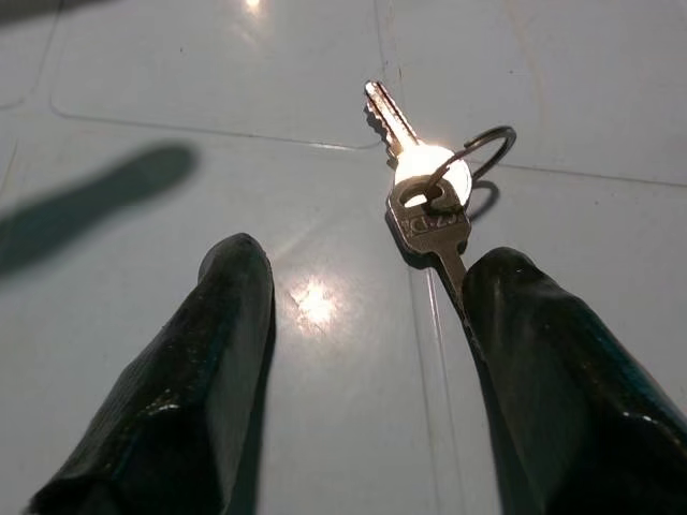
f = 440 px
point column 85, row 244 to point column 541, row 368 depth separation: 36 millimeters
point column 160, row 199 z distance from camera: 110 millimeters
point column 164, row 108 distance from viewpoint: 125 millimeters
distance camera to point column 538, row 235: 116 millimeters
point-to-point distance point column 85, row 244–point column 538, row 235: 116 millimeters
point column 638, row 311-to-point column 133, row 46 depth gap: 23 millimeters
